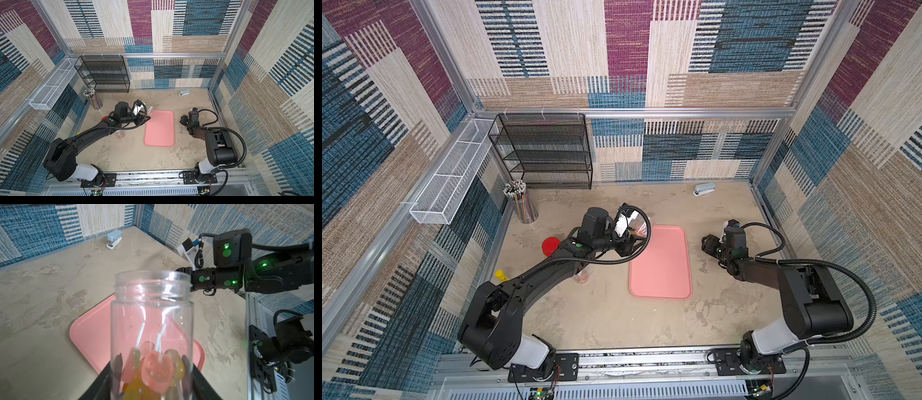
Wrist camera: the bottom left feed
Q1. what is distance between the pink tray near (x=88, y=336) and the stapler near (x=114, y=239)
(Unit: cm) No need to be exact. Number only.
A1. 36

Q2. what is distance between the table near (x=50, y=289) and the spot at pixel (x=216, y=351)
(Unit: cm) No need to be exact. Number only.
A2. 51

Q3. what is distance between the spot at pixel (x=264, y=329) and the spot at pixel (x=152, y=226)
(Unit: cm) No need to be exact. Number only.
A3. 73

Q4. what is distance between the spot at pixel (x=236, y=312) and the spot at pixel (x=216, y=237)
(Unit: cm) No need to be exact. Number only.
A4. 35

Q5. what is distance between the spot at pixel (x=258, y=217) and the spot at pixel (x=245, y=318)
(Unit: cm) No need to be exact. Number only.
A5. 36

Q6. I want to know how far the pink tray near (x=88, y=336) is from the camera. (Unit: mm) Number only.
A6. 259

